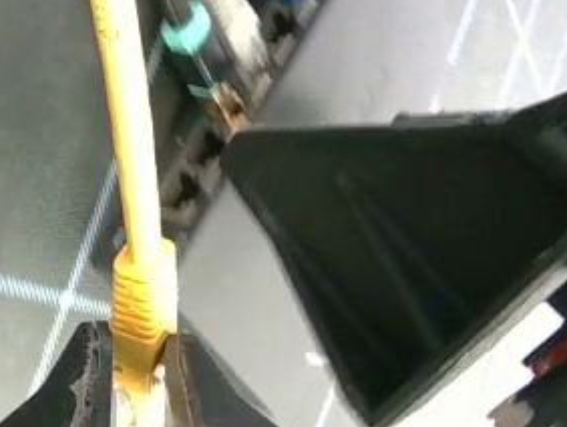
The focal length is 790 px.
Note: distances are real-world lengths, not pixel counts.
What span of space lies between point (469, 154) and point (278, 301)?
11.1cm

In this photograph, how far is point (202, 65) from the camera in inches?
7.98

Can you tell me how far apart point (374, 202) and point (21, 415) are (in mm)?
95

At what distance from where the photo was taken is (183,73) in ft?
0.698

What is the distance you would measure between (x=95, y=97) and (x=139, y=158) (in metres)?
0.080

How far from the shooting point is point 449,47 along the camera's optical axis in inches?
15.76

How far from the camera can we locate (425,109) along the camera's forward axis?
0.319 m

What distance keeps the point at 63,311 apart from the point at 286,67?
3.56 inches

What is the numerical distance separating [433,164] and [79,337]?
77 millimetres

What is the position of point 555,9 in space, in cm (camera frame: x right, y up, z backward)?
(17.2, 13.0, -54.6)

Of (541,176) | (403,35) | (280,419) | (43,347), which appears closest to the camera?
(541,176)

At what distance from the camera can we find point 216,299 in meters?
0.220

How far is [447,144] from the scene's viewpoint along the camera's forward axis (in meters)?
0.160

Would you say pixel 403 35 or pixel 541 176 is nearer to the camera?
pixel 541 176

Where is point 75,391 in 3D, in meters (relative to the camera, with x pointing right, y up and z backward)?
(-0.030, -0.026, -0.110)

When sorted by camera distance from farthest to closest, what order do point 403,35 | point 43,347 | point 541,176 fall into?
1. point 403,35
2. point 43,347
3. point 541,176

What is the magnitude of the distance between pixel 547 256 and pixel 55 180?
11.2 cm

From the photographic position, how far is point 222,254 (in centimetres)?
21.6

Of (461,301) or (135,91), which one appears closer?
(135,91)

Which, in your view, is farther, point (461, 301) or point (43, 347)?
point (43, 347)

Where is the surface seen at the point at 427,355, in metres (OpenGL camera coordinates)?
(0.028, -0.028, -0.161)

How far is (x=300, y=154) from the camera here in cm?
18.5

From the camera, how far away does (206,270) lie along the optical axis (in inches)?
8.35
